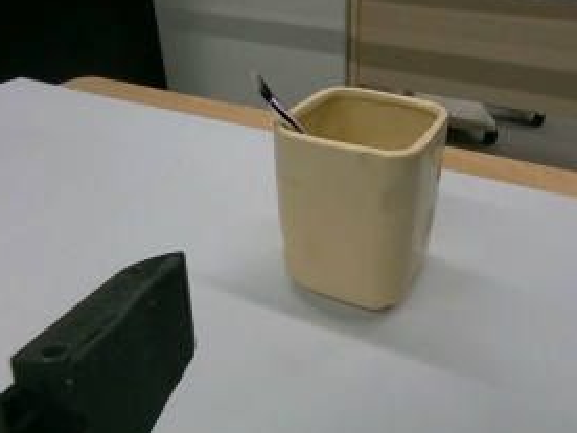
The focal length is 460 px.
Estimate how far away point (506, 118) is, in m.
2.116
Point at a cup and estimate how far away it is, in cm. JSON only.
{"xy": [358, 168], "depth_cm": 21.8}
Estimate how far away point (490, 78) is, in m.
1.354
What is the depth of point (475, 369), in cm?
24.6
